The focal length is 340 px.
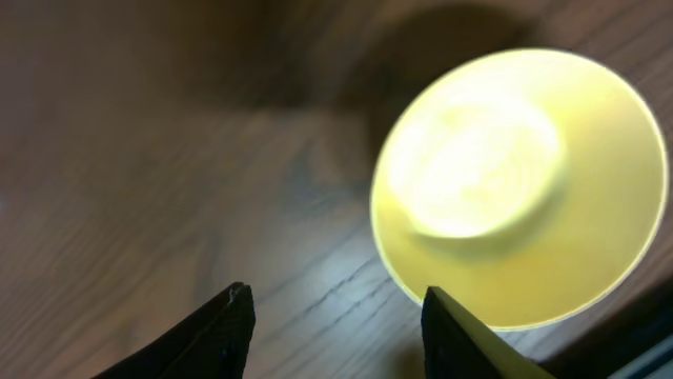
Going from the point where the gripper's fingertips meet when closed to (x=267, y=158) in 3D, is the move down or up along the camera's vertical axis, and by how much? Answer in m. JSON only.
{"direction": "up", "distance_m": 0.051}

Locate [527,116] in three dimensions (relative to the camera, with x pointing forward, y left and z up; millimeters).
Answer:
(173, -99, 37)

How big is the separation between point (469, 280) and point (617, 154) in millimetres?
88

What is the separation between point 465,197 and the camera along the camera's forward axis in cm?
18.6

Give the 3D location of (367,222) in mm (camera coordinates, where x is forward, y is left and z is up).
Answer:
(193, -19, -19)

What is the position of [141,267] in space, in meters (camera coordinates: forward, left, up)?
(0.205, 0.116, -0.048)

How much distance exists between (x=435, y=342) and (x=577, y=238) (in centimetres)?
12.8

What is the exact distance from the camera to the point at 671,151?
177 millimetres

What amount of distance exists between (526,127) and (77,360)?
307 mm

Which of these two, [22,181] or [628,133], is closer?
[628,133]

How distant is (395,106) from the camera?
178mm

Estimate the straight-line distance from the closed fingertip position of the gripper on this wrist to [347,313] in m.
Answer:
0.118

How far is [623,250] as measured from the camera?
151 millimetres

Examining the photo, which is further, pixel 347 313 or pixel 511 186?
pixel 347 313

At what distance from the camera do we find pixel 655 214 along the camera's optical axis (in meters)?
0.142

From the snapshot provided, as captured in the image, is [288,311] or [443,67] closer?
[443,67]

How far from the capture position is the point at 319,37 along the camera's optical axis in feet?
0.567

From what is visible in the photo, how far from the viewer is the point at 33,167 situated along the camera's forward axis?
19.4 centimetres

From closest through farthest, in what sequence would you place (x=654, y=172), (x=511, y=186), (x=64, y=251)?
(x=654, y=172) < (x=511, y=186) < (x=64, y=251)

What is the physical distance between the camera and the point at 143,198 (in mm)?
195

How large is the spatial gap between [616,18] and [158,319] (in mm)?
301

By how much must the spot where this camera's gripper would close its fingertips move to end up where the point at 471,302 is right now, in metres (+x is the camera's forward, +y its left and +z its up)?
(0.072, -0.068, -0.021)

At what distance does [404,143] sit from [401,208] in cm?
3.5

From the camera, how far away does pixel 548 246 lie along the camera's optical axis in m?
0.175

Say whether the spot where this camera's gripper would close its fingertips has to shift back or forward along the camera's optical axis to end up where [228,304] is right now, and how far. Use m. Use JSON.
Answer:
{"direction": "back", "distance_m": 0.017}

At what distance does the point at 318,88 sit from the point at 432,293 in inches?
4.90

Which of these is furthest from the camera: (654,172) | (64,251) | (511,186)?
(64,251)
